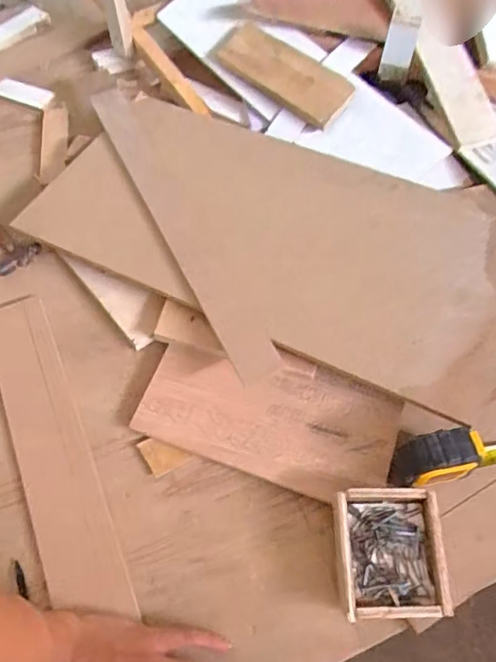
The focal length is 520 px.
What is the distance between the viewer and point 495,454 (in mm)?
556

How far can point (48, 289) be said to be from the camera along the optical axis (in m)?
0.66

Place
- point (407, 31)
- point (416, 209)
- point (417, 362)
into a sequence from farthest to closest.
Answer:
1. point (407, 31)
2. point (416, 209)
3. point (417, 362)

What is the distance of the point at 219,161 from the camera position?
68.9 centimetres

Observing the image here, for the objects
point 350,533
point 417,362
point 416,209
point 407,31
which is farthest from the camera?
point 407,31

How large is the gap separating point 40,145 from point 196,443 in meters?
0.52

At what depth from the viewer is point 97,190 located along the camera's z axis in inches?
27.78

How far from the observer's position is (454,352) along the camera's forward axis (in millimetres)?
568

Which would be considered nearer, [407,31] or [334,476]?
[334,476]

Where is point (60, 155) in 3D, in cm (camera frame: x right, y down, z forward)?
(-27.8, -26.0, 77.0)

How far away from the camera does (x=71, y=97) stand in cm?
81.4

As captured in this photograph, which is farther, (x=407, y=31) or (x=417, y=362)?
(x=407, y=31)

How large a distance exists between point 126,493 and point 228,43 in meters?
0.71

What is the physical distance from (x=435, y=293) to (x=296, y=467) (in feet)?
0.87

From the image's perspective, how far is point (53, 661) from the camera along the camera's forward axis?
0.40 m

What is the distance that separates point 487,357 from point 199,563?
372 millimetres

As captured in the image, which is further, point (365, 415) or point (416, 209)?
point (416, 209)

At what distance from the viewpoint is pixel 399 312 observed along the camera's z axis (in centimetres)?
60.4

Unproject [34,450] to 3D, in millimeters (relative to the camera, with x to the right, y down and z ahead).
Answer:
(-236, 133, 576)

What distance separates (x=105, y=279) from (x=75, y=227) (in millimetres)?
112

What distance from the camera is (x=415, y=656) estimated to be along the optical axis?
3.588ft

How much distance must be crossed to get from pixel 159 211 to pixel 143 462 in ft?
1.08

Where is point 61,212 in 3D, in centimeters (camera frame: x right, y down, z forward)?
(-25.9, -16.5, 72.1)
